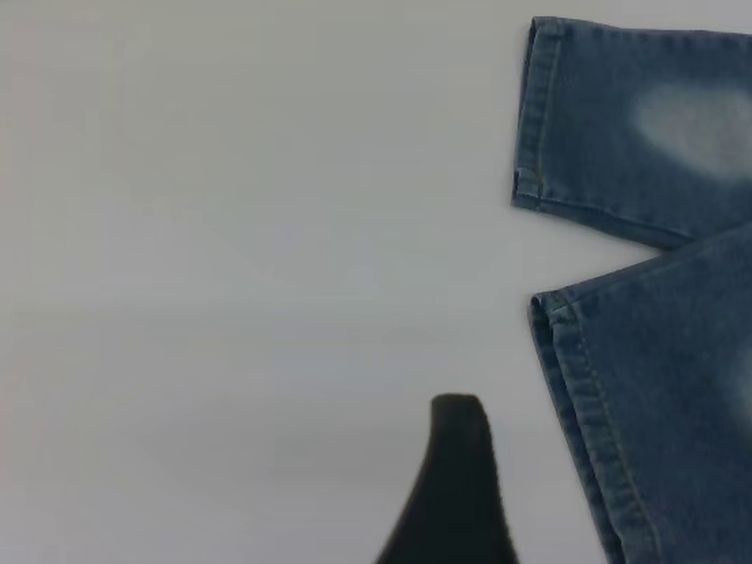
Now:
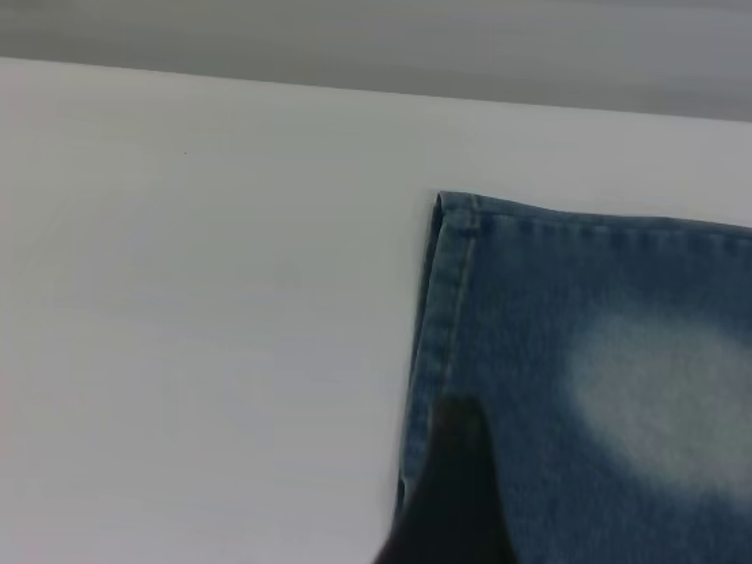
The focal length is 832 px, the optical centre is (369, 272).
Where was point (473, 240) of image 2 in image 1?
[559, 42]
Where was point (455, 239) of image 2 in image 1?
[546, 41]
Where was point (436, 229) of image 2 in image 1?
[532, 39]
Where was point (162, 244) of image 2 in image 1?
[341, 48]
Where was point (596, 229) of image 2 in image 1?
[650, 34]
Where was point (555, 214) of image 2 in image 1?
[619, 28]
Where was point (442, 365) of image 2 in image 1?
[541, 113]
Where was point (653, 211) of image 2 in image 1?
[694, 31]
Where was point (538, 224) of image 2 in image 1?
[607, 29]
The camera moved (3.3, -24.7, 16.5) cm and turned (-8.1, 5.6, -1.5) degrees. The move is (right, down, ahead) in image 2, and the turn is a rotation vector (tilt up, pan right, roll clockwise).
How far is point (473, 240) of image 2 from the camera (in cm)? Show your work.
In image 1: (559, 42)
Lens distortion: small
With the camera's turn undone = (559, 42) rotated by (8.1, -5.6, 1.5) degrees = (490, -81)
Parallax in y = -81 - 240 = -321 px
Pixels from centre = -81 - 272 = -353 px
Depth = (focal length * move down - pixels from centre * move ahead) / parallax = (832 * (-24.7) - (-353) * 16.5) / (-321) = (-20550.4 - (-5824.5)) / (-321) = -14725.9 / (-321) = 45.9 cm
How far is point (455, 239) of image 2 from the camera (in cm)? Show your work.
In image 1: (546, 41)
Lens distortion: small
With the camera's turn undone = (546, 41) rotated by (8.1, -5.6, 1.5) degrees = (477, -83)
Parallax in y = -83 - 239 = -322 px
Pixels from centre = -83 - 272 = -355 px
Depth = (focal length * move down - pixels from centre * move ahead) / parallax = (832 * (-24.7) - (-355) * 16.5) / (-322) = (-20550.4 - (-5857.5)) / (-322) = -14692.9 / (-322) = 45.6 cm
